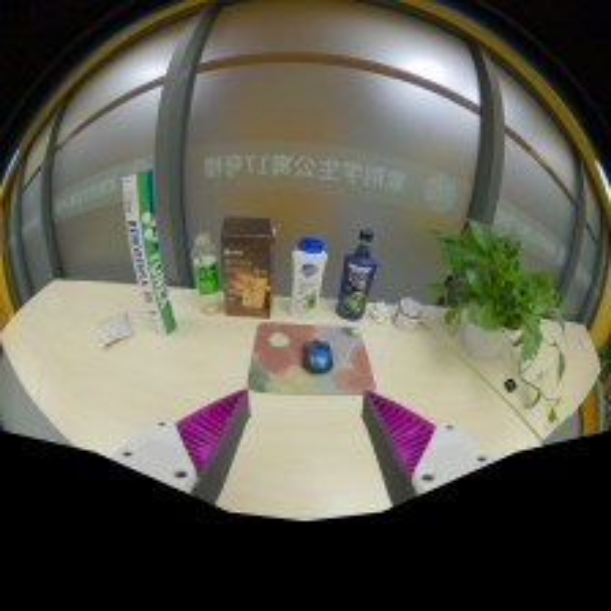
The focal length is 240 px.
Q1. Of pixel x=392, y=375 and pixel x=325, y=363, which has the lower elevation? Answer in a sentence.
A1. It's pixel x=392, y=375.

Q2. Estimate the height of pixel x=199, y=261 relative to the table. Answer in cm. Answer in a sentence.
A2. It's 15.4 cm up.

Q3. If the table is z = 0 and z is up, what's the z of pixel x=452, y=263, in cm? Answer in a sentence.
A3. Its height is 21.5 cm.

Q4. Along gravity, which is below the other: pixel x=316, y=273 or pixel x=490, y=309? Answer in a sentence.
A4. It's pixel x=316, y=273.

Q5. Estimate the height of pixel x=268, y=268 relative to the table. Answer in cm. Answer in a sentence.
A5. It's 14.5 cm up.

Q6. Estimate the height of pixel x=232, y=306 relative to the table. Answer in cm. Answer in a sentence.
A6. It's 3.3 cm up.

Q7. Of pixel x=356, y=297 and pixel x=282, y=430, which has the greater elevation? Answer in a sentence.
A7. It's pixel x=356, y=297.

